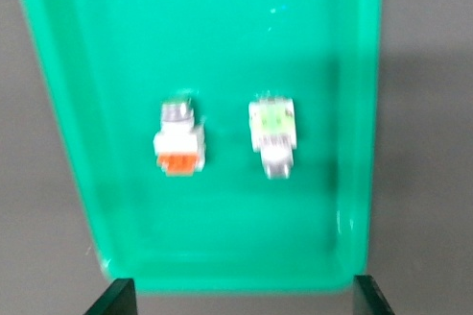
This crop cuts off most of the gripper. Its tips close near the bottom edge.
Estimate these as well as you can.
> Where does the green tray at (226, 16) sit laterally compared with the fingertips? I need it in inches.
Approximately 1.0 in to the left.
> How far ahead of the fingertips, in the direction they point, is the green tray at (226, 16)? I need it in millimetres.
Estimated 150 mm.
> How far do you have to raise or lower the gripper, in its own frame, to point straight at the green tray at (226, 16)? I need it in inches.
Go 6.5 in up.
